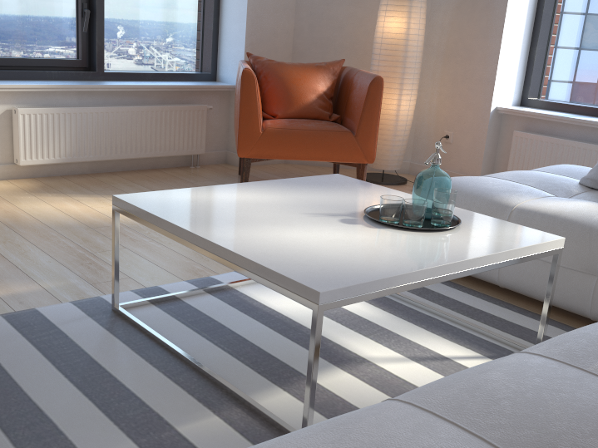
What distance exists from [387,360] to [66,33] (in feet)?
11.8

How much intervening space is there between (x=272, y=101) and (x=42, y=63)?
1.56 metres

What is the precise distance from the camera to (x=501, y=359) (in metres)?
1.58

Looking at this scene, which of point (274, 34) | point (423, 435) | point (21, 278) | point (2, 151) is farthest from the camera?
point (274, 34)

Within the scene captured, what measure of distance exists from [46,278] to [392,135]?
118 inches

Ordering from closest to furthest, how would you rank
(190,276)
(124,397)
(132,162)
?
(124,397) → (190,276) → (132,162)

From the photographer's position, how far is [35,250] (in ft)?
10.8

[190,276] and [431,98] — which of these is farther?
[431,98]

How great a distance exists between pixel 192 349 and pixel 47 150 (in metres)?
2.72

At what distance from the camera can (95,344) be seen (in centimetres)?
238

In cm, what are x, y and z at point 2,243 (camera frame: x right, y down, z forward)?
(-138, 9, 335)

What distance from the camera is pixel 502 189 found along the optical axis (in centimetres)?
327

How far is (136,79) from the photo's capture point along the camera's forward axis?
5.27 m

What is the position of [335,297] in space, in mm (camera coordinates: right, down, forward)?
(90, 183, 1824)

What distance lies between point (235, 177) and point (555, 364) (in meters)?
3.85

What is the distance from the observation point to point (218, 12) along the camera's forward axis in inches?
220

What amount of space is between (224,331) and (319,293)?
0.87 metres

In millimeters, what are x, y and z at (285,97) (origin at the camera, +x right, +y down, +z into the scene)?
(-88, -810, 4779)

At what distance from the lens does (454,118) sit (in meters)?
5.49

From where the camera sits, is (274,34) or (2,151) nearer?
(2,151)

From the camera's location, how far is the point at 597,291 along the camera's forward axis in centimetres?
282

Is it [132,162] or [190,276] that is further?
[132,162]

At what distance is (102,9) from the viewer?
196 inches
